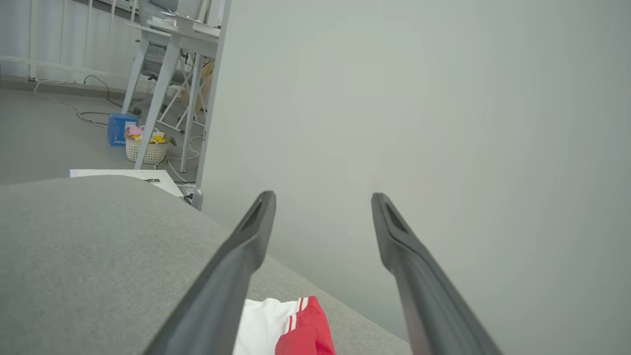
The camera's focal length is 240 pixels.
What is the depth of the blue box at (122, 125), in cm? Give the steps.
Physical size ≈ 20.9 cm
Edges: (120, 146), (124, 114)
Size in the image = √((124 − 120)² + (146 − 114)²) = 32 px
Depth = focal length × physical size ÷ size in the image = 240 × 20.9 ÷ 32 = 156.8 cm
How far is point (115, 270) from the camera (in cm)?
32.1
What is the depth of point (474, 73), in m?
0.43
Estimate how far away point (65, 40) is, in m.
2.15
